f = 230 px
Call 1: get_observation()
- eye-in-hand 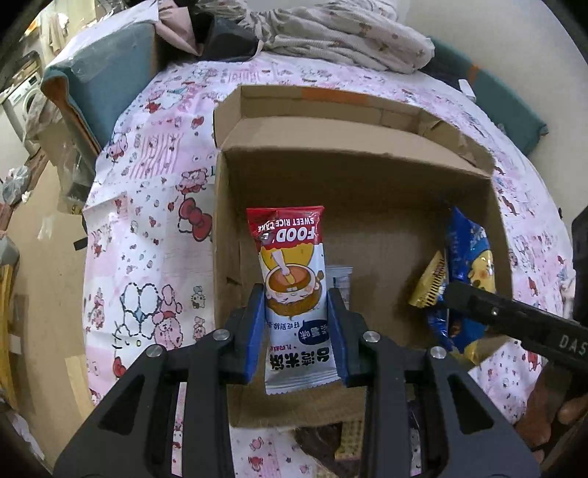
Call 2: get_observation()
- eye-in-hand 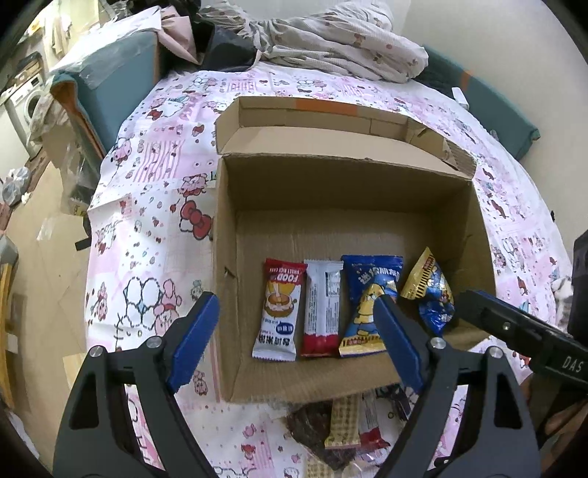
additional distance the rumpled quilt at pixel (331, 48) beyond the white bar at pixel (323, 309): 16 inches
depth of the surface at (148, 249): 10 inches
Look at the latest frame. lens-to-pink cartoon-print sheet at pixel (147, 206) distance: 11 inches
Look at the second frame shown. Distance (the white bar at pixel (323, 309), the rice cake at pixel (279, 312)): 2 inches
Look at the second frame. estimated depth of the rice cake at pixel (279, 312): 9 inches
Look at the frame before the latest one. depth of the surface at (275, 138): 6 inches
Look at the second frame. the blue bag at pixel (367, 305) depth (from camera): 9 inches
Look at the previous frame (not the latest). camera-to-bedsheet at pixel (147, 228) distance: 10 inches
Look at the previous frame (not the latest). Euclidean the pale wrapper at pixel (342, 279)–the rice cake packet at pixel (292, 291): 5 inches
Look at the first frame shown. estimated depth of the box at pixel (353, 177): 7 inches
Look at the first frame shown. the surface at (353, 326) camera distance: 3 inches
